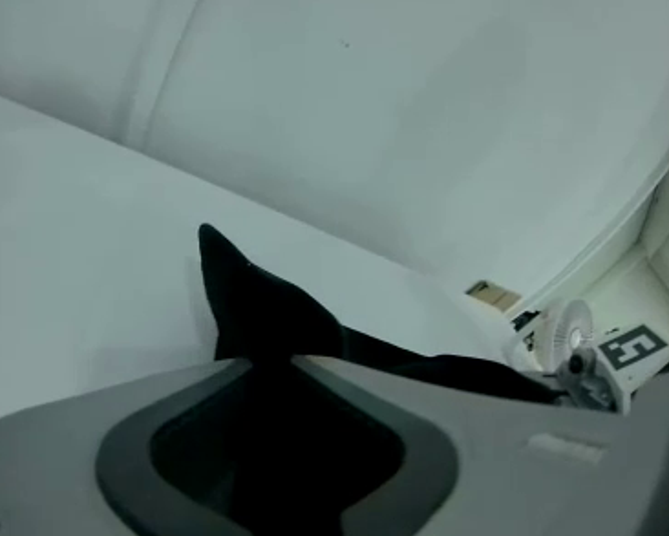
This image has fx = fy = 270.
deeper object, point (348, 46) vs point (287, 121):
Point (287, 121)
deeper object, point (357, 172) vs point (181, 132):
Point (357, 172)
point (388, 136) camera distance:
37.9 cm
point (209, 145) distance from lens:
30.1 cm
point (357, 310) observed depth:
31.5 cm
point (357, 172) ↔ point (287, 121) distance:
14.1 cm
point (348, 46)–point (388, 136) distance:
14.5 cm
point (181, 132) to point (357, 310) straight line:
29.9 cm
